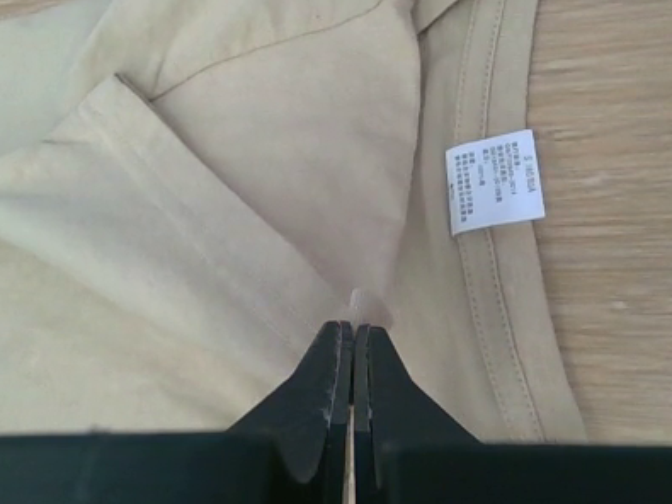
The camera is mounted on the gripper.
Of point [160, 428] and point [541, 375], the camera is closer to point [541, 375].
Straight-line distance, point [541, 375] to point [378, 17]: 137 mm.
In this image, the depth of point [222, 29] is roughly 260 mm.
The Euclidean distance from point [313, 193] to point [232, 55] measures 65 mm.
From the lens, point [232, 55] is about 262 mm away.
